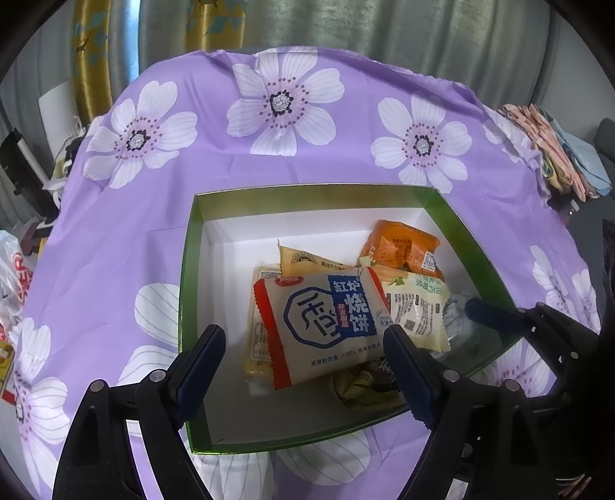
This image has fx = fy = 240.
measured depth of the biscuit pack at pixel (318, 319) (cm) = 14
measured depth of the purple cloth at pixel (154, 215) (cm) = 24
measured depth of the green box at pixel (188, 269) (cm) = 15
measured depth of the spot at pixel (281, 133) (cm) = 39
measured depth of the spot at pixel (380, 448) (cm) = 14
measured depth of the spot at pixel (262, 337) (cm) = 18
